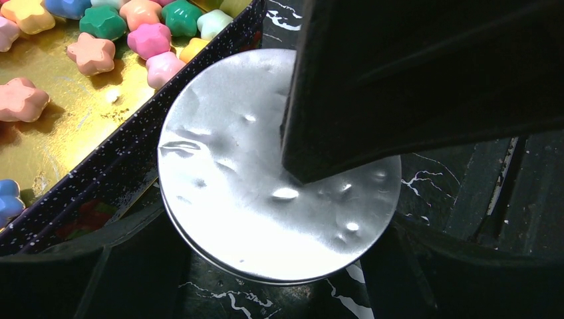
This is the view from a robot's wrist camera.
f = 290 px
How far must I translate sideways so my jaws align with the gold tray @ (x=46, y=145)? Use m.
Left by 0.119 m

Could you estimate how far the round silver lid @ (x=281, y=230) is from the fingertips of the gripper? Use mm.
64 mm

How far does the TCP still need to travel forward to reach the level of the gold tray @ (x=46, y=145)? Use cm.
2.0 cm

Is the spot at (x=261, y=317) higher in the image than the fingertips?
No

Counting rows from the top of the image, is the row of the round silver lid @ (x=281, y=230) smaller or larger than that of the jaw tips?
Larger

